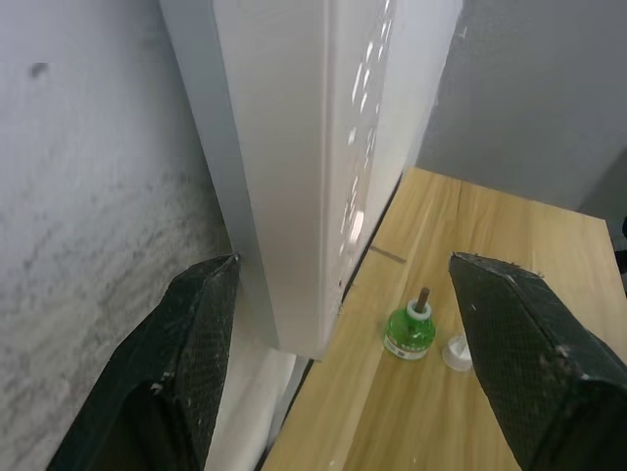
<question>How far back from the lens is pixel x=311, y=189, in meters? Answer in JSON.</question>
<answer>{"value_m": 0.080}</answer>
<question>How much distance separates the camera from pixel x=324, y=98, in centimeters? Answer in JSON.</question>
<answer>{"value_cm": 6.7}</answer>
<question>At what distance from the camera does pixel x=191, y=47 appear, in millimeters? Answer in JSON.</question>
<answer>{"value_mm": 66}</answer>
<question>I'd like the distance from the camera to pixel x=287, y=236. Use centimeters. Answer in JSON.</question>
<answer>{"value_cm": 9.6}</answer>
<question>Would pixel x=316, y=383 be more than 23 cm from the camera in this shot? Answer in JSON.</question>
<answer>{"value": true}</answer>
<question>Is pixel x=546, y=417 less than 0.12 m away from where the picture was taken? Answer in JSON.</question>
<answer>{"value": true}</answer>
